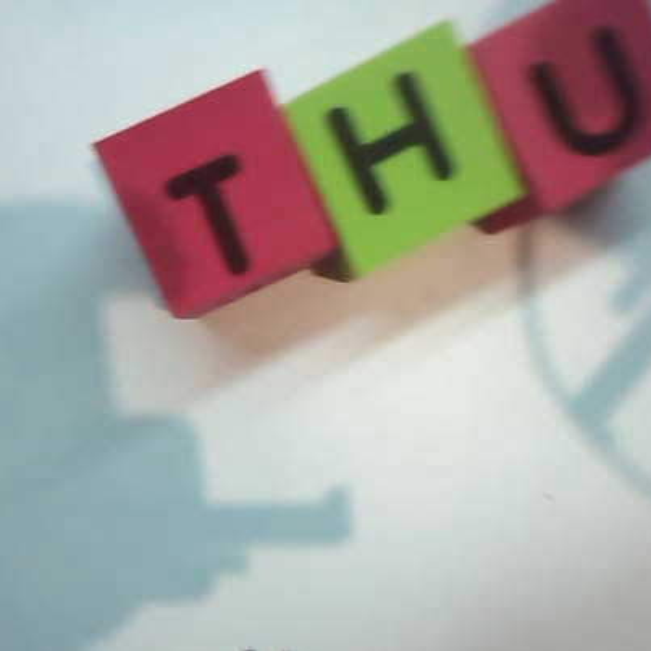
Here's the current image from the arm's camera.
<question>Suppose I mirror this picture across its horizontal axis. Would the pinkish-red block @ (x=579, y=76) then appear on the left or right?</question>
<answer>right</answer>
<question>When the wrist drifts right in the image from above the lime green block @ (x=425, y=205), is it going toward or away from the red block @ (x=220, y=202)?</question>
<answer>away from</answer>
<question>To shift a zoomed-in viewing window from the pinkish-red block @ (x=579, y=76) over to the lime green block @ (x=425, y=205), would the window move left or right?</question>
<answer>left</answer>
